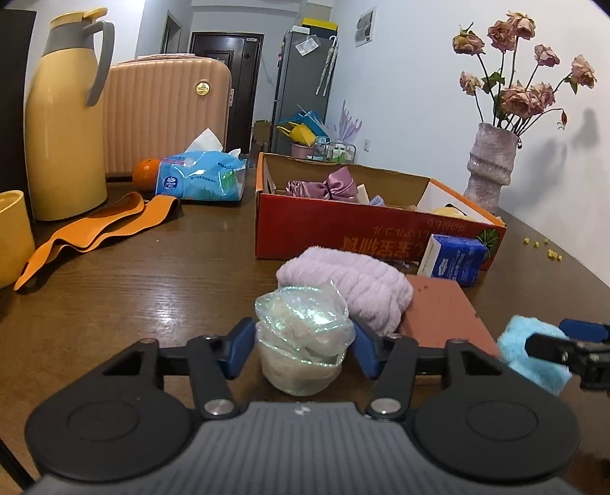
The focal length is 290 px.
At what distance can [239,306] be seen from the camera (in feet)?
0.72

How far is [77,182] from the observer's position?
29.4cm

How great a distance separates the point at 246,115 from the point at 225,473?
4804mm

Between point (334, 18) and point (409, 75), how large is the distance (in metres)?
2.14

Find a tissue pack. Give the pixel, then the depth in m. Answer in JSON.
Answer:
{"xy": [201, 175], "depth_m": 0.378}

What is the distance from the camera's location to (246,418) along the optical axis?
55mm

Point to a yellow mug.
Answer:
(12, 236)

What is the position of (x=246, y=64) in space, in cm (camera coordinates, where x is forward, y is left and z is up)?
(373.4, 91.7, 301.5)

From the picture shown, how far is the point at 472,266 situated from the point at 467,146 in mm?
948

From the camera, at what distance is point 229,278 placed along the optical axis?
25.2 centimetres

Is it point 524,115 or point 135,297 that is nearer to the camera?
point 135,297

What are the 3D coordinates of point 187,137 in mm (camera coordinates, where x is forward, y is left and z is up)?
(447, 208, 208)

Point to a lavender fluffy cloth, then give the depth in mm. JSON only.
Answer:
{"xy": [354, 289], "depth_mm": 175}

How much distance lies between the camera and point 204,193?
0.38 meters

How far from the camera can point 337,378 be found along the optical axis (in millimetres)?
171

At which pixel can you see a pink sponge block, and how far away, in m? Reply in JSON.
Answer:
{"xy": [442, 316], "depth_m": 0.190}

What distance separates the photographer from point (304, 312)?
5.53 inches

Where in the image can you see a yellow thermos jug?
(64, 122)

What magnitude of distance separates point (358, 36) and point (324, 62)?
713 millimetres

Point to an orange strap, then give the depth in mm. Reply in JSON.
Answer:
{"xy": [99, 228], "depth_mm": 272}

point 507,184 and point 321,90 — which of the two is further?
point 321,90

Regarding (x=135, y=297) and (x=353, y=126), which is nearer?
(x=135, y=297)

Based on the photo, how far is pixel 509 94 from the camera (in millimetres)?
406
